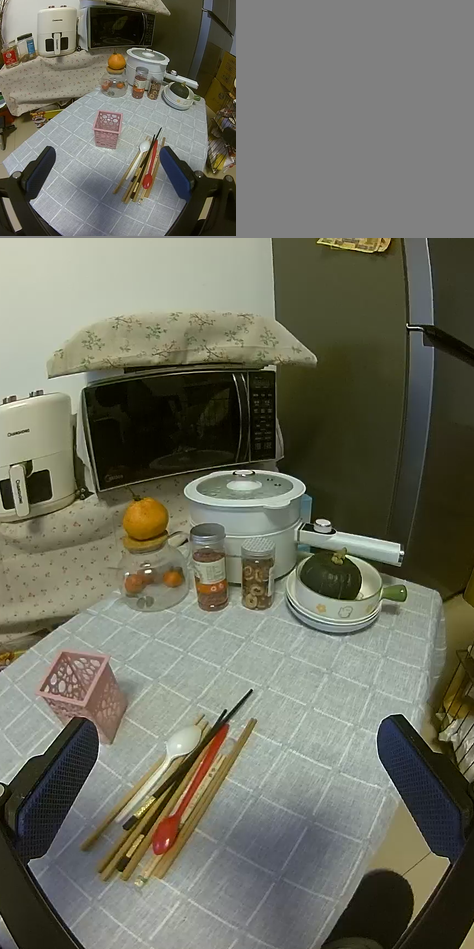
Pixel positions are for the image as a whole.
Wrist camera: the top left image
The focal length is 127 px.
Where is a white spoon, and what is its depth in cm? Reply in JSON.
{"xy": [143, 148], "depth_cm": 39.5}
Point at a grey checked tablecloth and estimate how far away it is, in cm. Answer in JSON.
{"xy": [75, 178], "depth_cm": 32.3}
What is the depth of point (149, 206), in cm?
26.3
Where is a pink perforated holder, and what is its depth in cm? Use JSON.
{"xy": [108, 131], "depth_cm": 33.6}
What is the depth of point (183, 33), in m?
0.639
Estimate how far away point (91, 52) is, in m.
0.688
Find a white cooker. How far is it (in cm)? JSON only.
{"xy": [145, 64], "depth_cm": 54.8}
